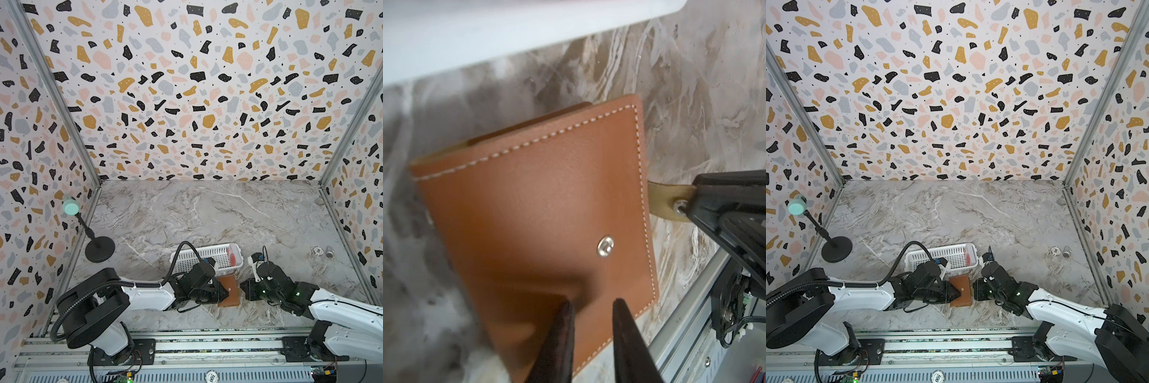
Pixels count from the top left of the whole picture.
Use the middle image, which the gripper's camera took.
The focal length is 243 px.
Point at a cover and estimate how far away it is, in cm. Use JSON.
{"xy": [543, 205], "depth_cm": 8.0}
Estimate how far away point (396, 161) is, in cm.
7.2
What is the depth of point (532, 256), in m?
0.081
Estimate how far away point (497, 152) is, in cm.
6.8
